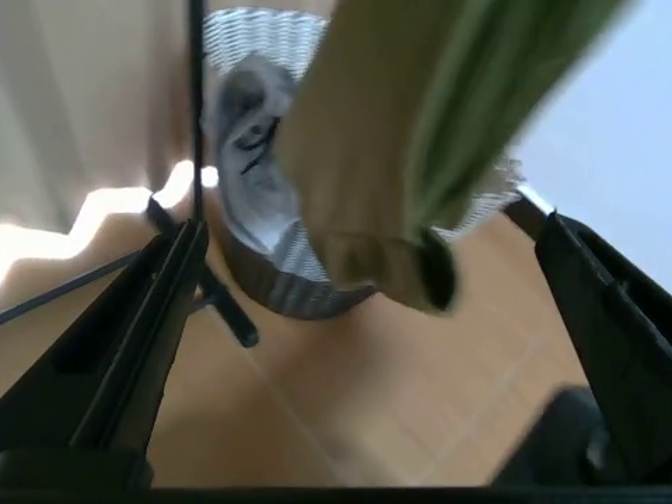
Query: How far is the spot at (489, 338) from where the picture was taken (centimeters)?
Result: approximately 102.4 centimeters
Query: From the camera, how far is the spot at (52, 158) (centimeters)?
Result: approximately 72.2 centimeters
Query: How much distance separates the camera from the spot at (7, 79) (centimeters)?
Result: approximately 58.8 centimeters
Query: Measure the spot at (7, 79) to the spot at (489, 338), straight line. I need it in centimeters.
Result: approximately 98.4 centimeters
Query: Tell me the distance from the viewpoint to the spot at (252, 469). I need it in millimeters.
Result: approximately 741 millimeters
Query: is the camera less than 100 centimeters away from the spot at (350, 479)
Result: yes
